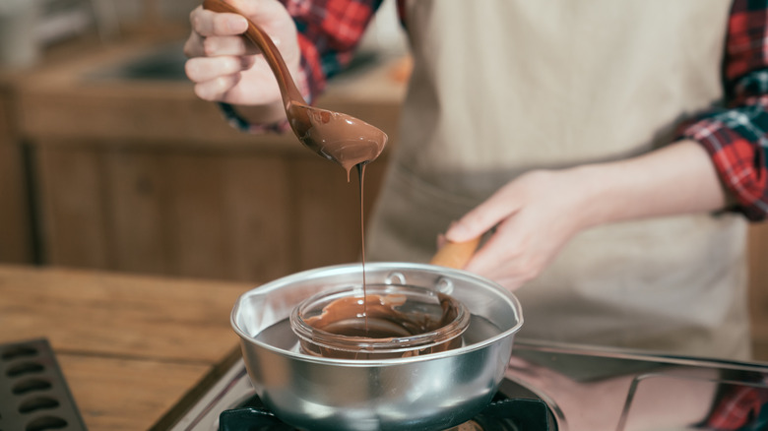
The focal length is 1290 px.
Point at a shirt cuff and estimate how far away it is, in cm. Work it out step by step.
Location: (735, 160)
Opposite edges: (710, 117), (765, 217)
Size in the image = √((765 − 710)² + (217 − 117)²) = 114 px
Physical size ≈ 8.8 cm
Depth = focal length × physical size / size in the image = 1290 × 8.8 / 114 = 99.6 cm
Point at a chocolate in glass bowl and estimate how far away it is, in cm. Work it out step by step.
Location: (379, 322)
Opposite edges: (290, 324), (468, 320)
Size in the image = √((468 − 290)² + (324 − 320)²) = 178 px
Physical size ≈ 10.3 cm
Depth = focal length × physical size / size in the image = 1290 × 10.3 / 178 = 74.6 cm
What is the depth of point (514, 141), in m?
1.073
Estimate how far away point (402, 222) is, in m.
1.135
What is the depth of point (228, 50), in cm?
86.7
